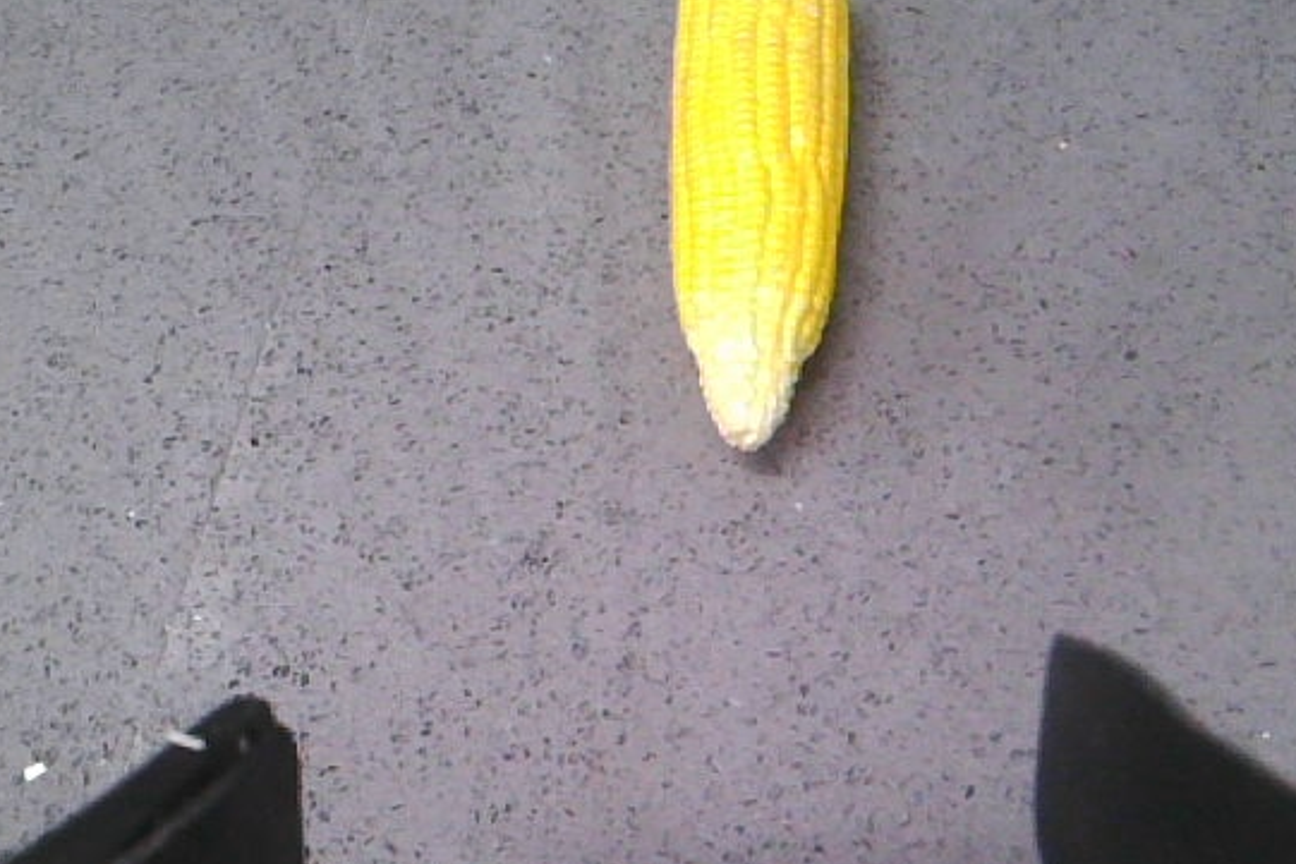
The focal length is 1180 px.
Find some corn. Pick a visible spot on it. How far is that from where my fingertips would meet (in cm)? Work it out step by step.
Where the fingertips would meet: pixel (683, 774), depth ≈ 11.7 cm
Corn: pixel (760, 65), depth ≈ 32.0 cm
Forward = object depth - fingertip depth = 32.0 - 11.7 = 20.3 cm
Right of the fingertips ≈ 2.6 cm
Down from the fingertips ≈ -13.6 cm
Straight-line distance = sqrt(forward^2 + right^2 + down^2) = sqrt(20.3^2 + 2.6^2 + (-13.6)^2) = 24.6 cm
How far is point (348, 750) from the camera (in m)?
0.27
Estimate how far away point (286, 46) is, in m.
0.40
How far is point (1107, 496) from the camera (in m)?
0.30
